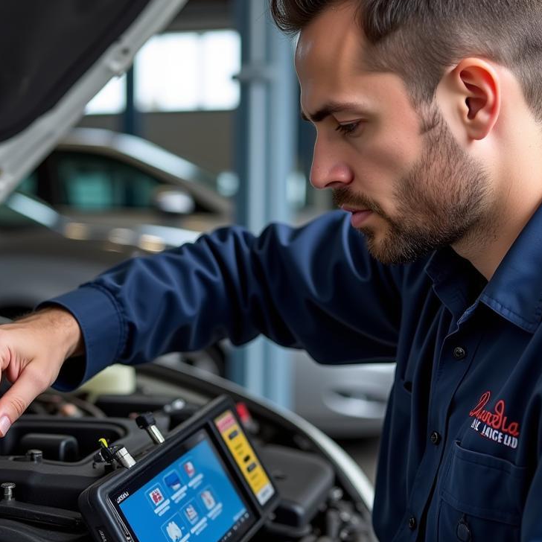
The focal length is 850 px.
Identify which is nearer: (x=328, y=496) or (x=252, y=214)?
(x=328, y=496)

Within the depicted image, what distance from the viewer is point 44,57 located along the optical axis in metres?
1.67

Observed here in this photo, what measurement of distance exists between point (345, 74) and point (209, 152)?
1344cm

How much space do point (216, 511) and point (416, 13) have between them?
766 millimetres

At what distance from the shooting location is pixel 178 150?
47.6ft

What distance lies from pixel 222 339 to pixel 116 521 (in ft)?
2.17

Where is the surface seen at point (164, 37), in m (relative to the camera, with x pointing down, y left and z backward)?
(-3.96, 1.82, -14.36)

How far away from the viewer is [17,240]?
3975mm

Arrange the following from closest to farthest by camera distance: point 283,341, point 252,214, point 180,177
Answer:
point 283,341 → point 252,214 → point 180,177

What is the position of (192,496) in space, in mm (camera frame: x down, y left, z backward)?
(330, 115, -1238)

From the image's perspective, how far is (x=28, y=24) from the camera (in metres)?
1.55

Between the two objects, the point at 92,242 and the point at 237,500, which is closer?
the point at 237,500

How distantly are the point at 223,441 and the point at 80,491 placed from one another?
32 cm

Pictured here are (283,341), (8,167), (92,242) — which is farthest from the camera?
(92,242)

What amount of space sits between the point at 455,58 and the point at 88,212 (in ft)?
14.0

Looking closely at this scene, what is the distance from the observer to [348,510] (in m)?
1.73

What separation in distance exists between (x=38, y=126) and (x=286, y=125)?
1441mm

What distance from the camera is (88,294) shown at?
54.8 inches

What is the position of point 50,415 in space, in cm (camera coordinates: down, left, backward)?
(25, 38, -146)

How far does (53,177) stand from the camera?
16.5 ft

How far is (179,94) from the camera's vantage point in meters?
14.7

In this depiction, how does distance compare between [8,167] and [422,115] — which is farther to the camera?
[8,167]

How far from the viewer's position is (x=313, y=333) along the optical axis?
159 cm
